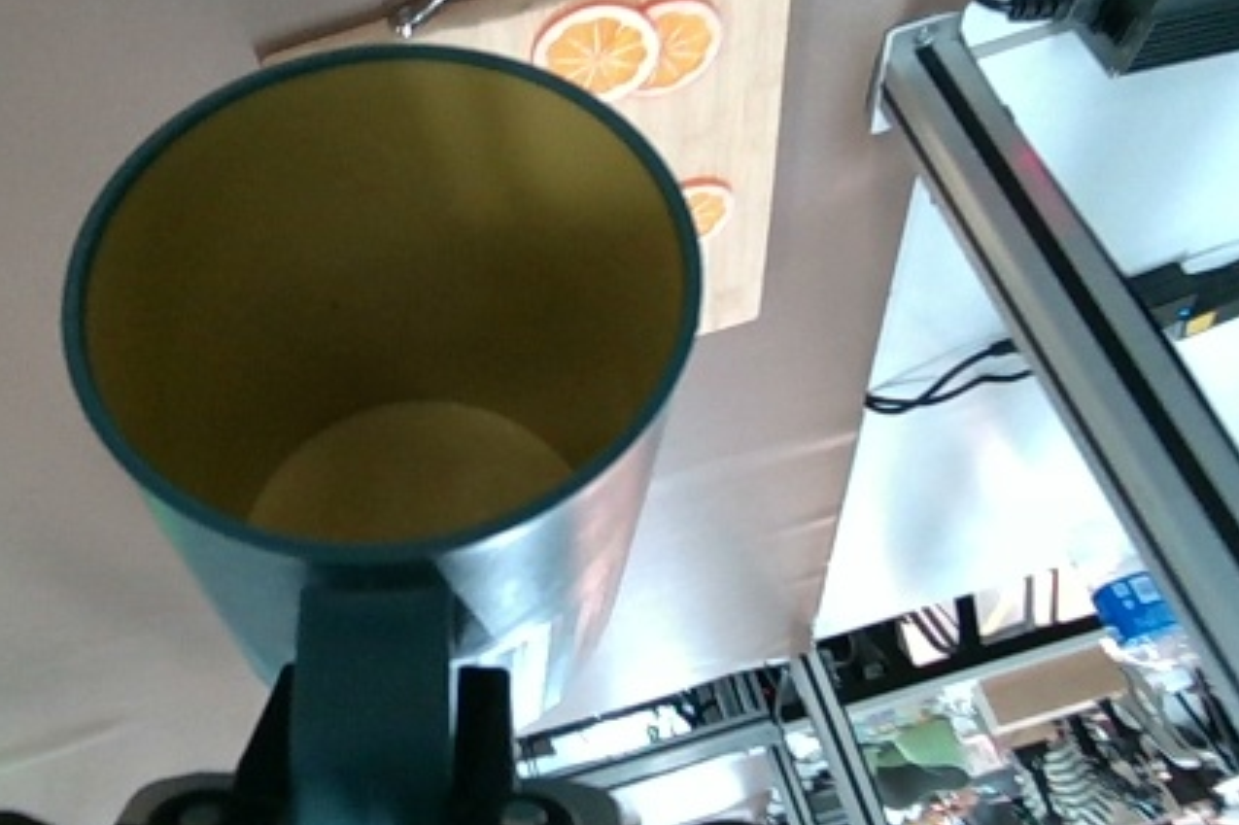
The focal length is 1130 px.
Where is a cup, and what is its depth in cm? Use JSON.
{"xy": [380, 336], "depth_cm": 20.6}
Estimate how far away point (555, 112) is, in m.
0.162
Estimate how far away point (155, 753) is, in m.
1.320
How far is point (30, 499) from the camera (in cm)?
76.2
